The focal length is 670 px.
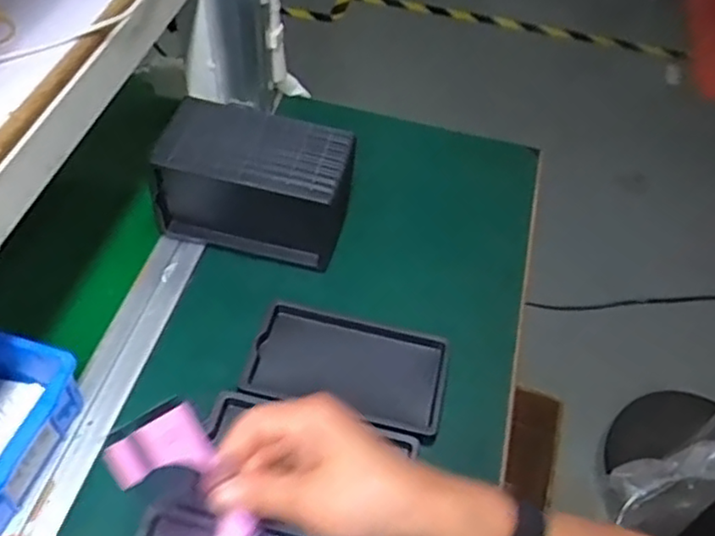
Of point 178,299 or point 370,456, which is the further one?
point 178,299

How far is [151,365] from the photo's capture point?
1.810ft

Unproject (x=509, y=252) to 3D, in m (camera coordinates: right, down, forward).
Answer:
(0.216, -0.022, 0.952)

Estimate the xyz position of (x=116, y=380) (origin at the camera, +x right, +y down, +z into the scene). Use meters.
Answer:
(-0.194, 0.090, 0.539)

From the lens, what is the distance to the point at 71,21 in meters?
0.44

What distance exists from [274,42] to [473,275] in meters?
0.50

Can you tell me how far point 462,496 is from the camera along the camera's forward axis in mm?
366

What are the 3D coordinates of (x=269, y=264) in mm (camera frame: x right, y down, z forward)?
(-80, -3, 613)

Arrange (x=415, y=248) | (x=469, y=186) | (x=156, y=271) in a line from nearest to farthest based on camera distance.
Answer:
1. (x=156, y=271)
2. (x=469, y=186)
3. (x=415, y=248)

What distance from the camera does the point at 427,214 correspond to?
97.1cm

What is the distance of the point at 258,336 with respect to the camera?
564 mm

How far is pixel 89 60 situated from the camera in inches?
17.12

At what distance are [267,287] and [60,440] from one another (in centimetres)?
20.6

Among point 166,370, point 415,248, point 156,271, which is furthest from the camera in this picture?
point 415,248

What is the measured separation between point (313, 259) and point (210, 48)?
222mm

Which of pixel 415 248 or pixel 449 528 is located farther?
pixel 415 248

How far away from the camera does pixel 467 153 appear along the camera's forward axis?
2.676 feet

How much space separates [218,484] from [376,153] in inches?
24.17

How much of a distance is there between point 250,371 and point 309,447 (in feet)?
0.60

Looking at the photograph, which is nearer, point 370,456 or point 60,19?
point 370,456

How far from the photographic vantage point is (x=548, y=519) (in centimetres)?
40.0

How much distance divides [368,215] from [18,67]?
26.29 inches

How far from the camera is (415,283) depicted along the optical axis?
3.594 ft
